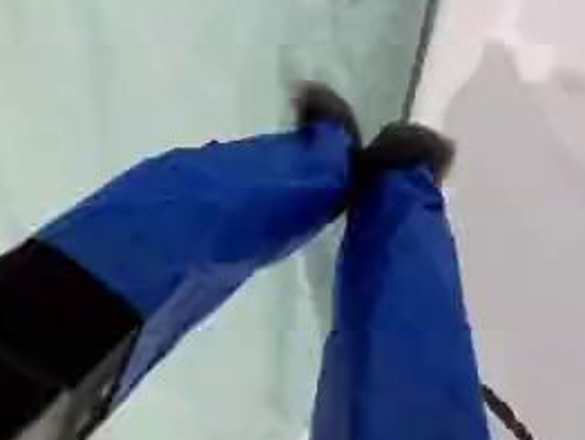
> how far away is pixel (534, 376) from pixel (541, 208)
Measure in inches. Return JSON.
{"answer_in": 1.1}
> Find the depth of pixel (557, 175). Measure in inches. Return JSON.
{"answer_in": 6.6}
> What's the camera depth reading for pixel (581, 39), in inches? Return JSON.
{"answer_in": 6.4}
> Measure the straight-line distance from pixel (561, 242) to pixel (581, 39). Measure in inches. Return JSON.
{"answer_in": 1.2}
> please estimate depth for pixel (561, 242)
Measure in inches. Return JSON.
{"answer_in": 6.6}
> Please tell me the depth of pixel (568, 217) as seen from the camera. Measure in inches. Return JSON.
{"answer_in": 6.6}
